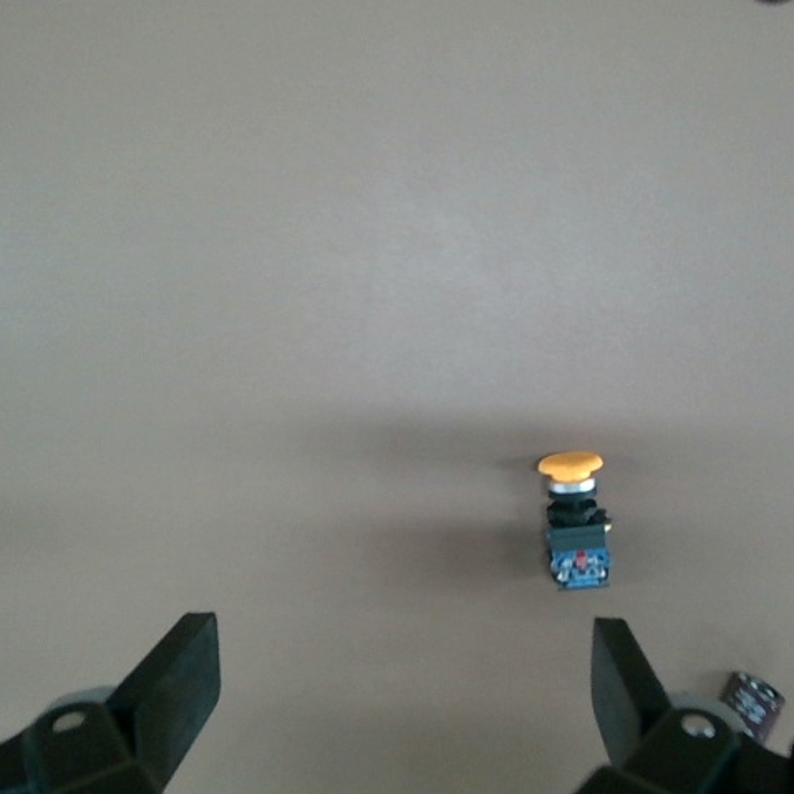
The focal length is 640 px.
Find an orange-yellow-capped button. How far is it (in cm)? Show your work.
Position in the image: (576, 464)
Edges: (537, 467), (599, 467)
Size in the image = 599 - 537 = 62 px
Real size ≈ 3.7 cm
Depth = focal length × real size / size in the image = 640 × 3.7 / 62 = 38.2 cm
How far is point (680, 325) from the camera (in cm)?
39.9
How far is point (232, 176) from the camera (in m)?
0.406
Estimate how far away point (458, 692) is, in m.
0.430
